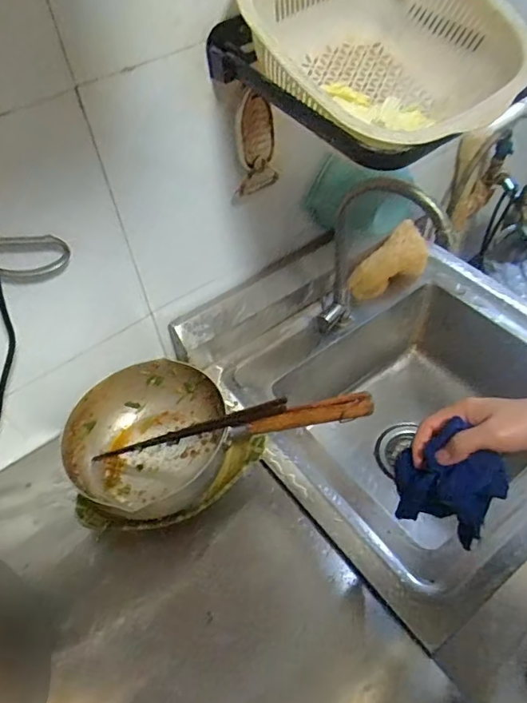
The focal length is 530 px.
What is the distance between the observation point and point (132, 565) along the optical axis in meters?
0.60

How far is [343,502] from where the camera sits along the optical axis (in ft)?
2.07

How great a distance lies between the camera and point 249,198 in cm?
67.8

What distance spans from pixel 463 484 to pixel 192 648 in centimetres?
32.6

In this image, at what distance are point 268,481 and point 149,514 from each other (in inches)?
5.92

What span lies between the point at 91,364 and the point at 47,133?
30.6 centimetres

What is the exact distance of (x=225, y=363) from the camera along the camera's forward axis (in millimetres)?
777

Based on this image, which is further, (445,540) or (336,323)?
(336,323)

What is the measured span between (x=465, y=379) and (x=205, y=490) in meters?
0.52

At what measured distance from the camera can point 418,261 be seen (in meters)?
0.86

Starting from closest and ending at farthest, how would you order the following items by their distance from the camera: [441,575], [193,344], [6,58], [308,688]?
1. [6,58]
2. [308,688]
3. [441,575]
4. [193,344]

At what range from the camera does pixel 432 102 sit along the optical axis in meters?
0.59

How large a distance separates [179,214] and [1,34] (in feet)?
0.83

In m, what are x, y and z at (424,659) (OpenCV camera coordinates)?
(0.160, 0.307, 0.524)

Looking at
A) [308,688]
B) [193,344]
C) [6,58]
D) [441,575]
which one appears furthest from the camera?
[193,344]

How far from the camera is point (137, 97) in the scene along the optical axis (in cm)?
50.6

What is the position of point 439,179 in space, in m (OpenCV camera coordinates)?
(0.319, -0.312, 0.953)

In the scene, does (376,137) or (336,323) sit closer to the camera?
(376,137)

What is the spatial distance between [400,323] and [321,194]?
0.29m

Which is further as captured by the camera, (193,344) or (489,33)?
(193,344)

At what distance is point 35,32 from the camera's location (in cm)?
43.3

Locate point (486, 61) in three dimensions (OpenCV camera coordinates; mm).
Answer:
(232, -302, 547)

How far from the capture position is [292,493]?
64.5 cm
